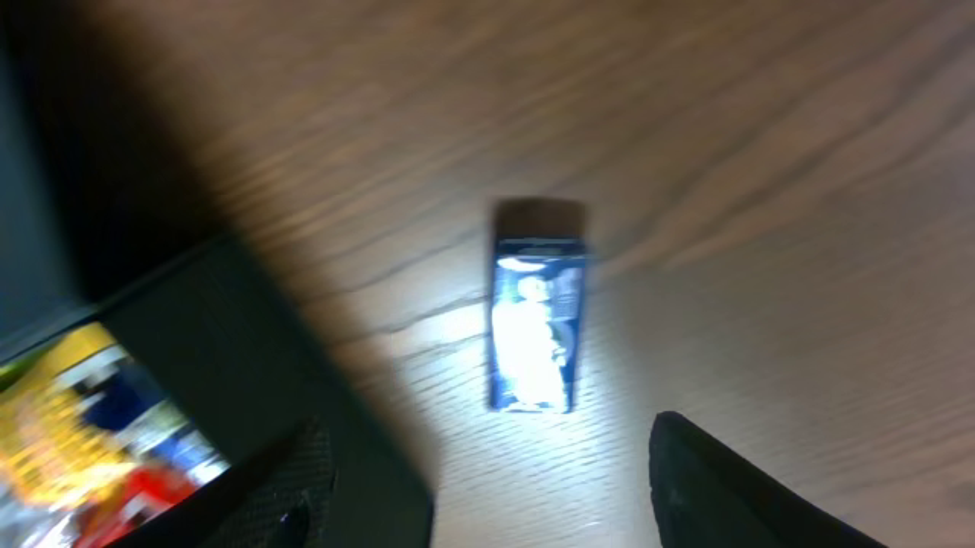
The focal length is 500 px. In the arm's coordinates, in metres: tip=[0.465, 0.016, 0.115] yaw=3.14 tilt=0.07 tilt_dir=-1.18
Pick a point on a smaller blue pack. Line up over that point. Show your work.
Smaller blue pack: at (540, 264)
Where the gripper would land: (491, 266)
Offset right in the image ≈ 0.019 m
Offset up in the image ≈ 0.001 m
Image right, in the arm's axes = (cos(yaw), sin(yaw)) = (cos(3.14), sin(3.14)) = (-1.000, 0.002)
Image up, in the arm's axes = (-sin(yaw), cos(yaw)) = (-0.002, -1.000)
Move = offset right × image right + offset up × image up = 0.019 × (-1.000, 0.002) + 0.001 × (-0.002, -1.000) = (-0.019, -0.001) m
Goal = tip + move = (0.465, 0.016) + (-0.019, -0.001) = (0.446, 0.015) m
Length of the move = √((-0.019)² + (-0.001)²) = 0.019 m
Lined up before the move (within 0.02 m)? 0.019 < 0.02, so yes
